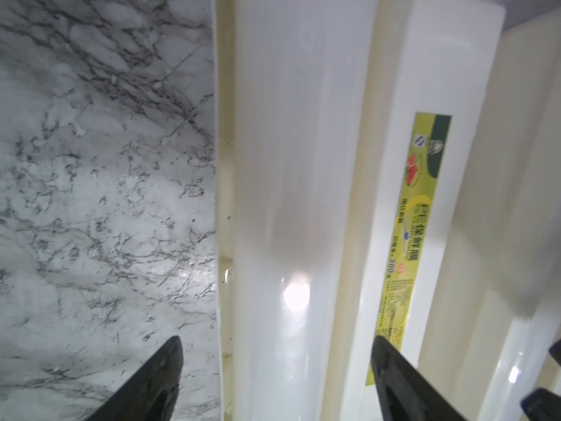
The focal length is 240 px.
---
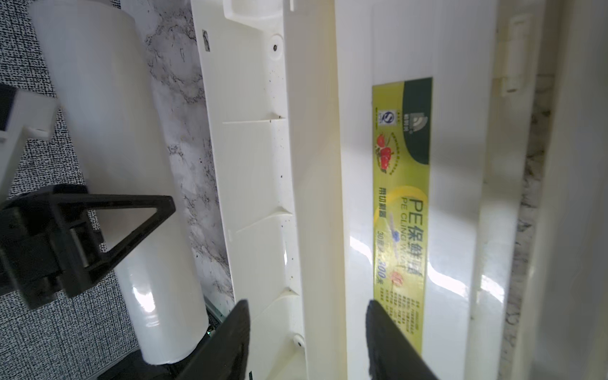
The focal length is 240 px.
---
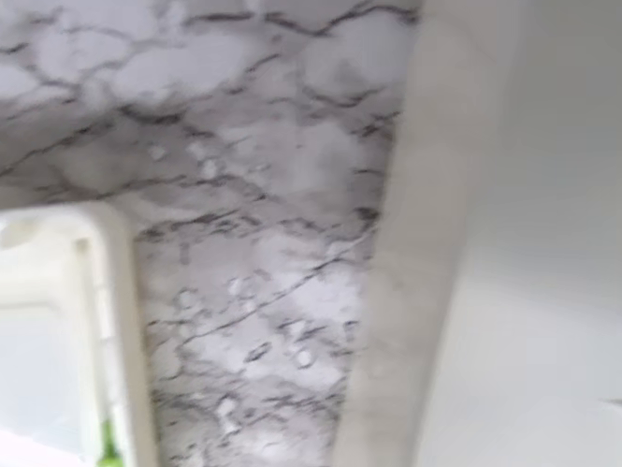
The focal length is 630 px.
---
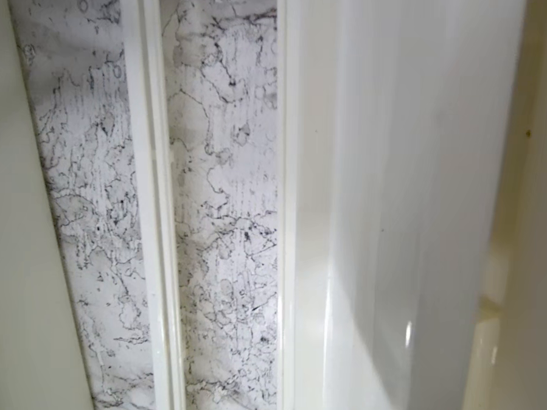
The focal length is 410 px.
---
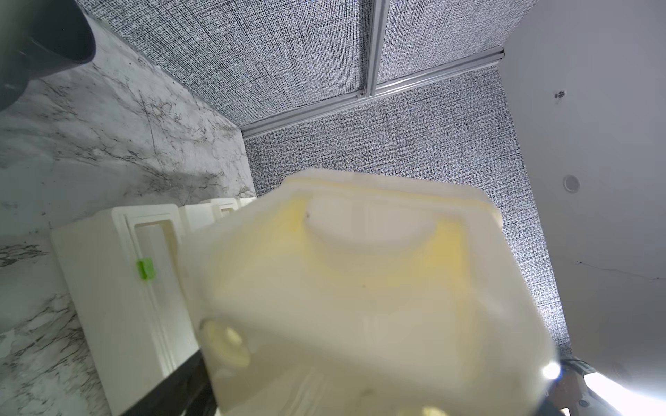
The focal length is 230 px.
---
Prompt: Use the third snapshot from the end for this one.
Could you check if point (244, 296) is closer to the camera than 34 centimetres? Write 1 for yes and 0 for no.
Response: 1

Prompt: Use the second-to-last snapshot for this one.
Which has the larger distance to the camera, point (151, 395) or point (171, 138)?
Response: Point (151, 395) is further.

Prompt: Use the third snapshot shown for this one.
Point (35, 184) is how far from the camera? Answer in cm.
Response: About 15.8 centimetres from the camera.

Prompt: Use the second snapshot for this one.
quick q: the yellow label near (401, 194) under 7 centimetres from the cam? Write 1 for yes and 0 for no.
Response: 0

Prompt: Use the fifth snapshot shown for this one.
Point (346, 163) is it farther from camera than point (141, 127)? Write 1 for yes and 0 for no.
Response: 1

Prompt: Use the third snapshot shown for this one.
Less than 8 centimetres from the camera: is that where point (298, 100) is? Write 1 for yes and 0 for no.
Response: 0

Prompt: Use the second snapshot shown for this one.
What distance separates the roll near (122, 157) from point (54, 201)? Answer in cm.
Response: ~5.3 centimetres

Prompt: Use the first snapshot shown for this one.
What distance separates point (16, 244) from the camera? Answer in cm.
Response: Somewhere near 14.3 centimetres.

